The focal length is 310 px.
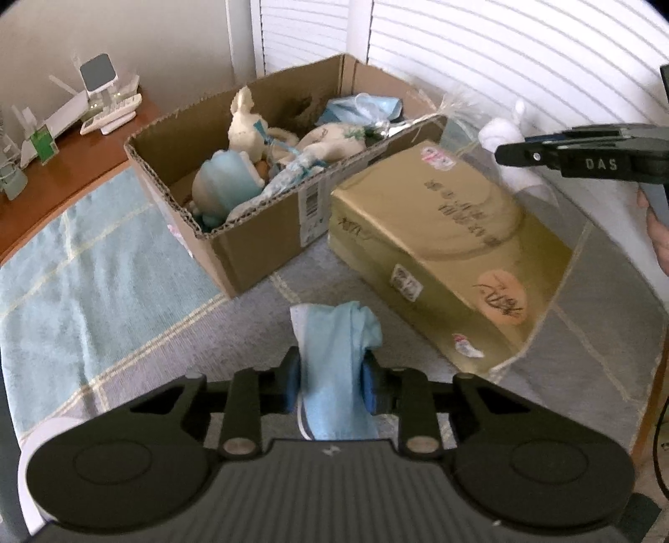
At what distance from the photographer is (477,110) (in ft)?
1.065

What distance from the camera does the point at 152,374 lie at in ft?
0.555

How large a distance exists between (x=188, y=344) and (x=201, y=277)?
0.050 m

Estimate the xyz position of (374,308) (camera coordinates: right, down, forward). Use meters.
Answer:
(0.027, 0.018, 0.197)

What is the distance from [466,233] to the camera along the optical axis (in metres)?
0.154

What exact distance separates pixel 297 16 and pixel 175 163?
54.1 centimetres

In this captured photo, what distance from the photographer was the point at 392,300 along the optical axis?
0.189 meters

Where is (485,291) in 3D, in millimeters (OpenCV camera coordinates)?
(74, 6, 136)

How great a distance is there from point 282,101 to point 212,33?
2.144ft

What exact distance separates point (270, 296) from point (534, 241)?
16.8cm

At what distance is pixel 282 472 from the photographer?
0.168ft

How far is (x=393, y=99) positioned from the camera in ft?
0.814

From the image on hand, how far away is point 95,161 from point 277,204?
1.448 ft

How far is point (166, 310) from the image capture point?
192mm

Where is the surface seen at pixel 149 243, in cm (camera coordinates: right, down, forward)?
(-14.5, -2.9, 21.9)

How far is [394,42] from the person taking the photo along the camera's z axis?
13.71 inches

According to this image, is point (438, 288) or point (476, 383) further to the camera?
point (438, 288)

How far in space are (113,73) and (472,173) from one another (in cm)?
61.1

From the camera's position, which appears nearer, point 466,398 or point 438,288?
point 466,398

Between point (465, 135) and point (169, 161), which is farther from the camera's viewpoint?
point (465, 135)

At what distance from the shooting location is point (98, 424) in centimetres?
5.5

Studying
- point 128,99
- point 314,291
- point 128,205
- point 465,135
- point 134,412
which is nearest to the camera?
point 134,412

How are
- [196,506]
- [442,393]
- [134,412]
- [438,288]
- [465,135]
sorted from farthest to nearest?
1. [465,135]
2. [438,288]
3. [442,393]
4. [134,412]
5. [196,506]
